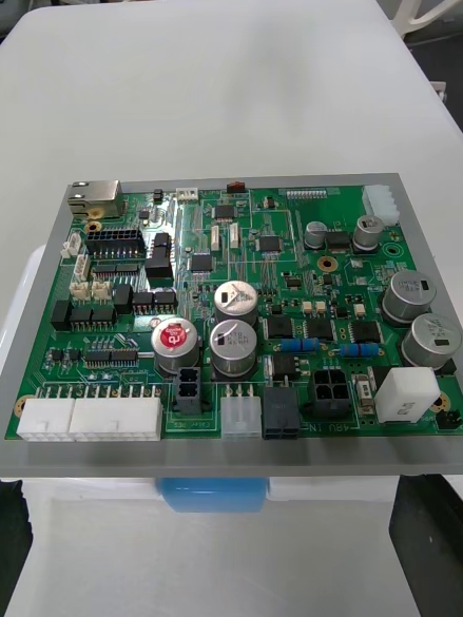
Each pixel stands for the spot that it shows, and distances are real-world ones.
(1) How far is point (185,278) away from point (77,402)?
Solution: approx 0.075 metres
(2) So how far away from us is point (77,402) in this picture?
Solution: It's about 0.148 metres away.
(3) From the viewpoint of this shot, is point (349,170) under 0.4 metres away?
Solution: no
